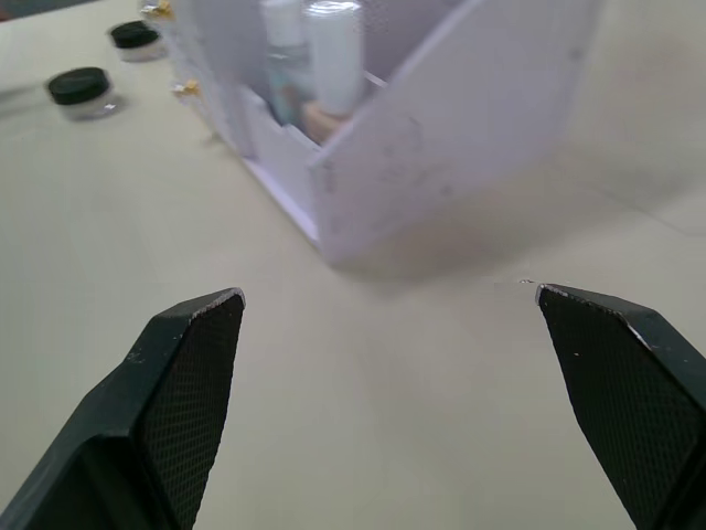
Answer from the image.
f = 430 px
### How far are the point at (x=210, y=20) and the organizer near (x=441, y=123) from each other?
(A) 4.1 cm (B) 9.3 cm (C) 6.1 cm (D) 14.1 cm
D

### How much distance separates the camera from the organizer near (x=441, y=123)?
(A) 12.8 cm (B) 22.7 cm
B

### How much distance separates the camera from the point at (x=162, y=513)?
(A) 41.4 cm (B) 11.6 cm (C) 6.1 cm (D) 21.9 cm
C

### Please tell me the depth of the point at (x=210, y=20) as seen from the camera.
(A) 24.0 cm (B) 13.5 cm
A

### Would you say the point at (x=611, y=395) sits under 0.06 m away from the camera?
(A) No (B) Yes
A

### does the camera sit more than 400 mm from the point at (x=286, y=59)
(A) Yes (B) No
B

